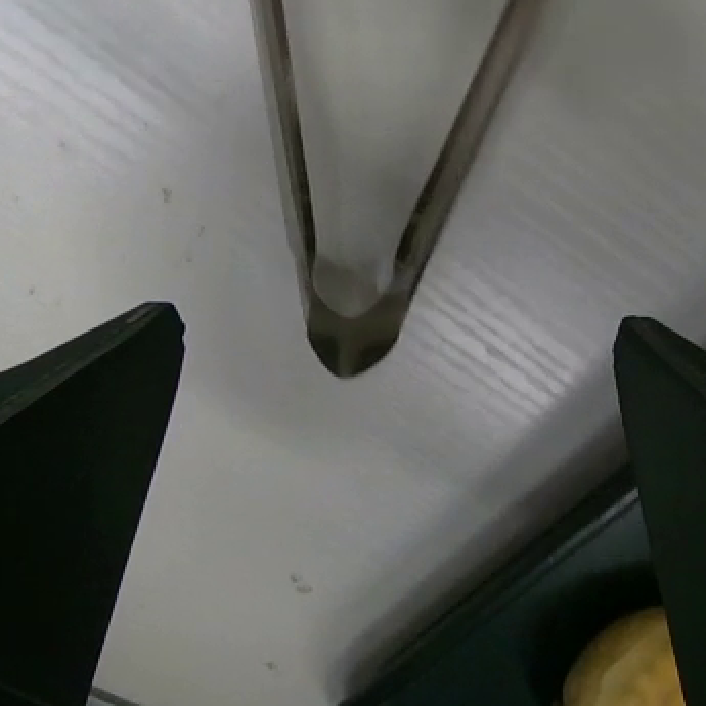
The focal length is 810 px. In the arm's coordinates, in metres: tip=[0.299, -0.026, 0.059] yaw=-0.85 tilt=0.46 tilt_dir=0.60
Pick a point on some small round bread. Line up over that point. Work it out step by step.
Small round bread: at (623, 678)
Where the gripper would land: (390, 225)
Error right in the picture: about 0.065 m
Error up in the picture: about -0.136 m
Picture right, in the arm's axes = (cos(yaw), sin(yaw)) = (cos(-0.85), sin(-0.85)) = (0.660, -0.751)
Picture up, in the arm's axes = (-sin(yaw), cos(yaw)) = (0.751, 0.660)
Move = error right * picture right + error up * picture up = 0.065 * (0.660, -0.751) + (-0.136) * (0.751, 0.660) = (-0.059, -0.139) m
New position = tip + move = (0.299, -0.026) + (-0.059, -0.139) = (0.240, -0.165) m
Distance to move = sqrt((-0.059)^2 + (-0.139)^2) = 0.151 m
Lined up to begin with (within 0.02 m)? 0.151 >= 0.02, so no
